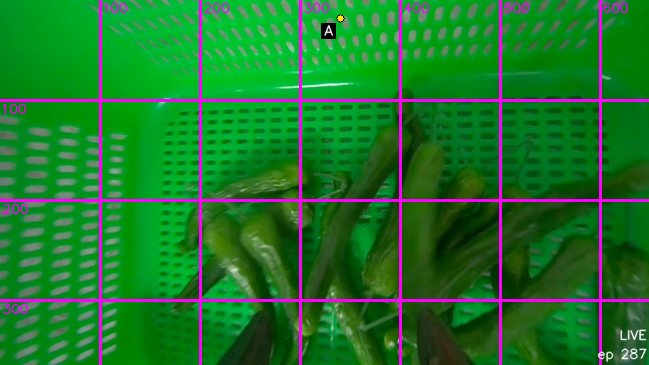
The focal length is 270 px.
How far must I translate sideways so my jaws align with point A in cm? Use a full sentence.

To be in line with point A, the fingertips should slide 0.3cm left.

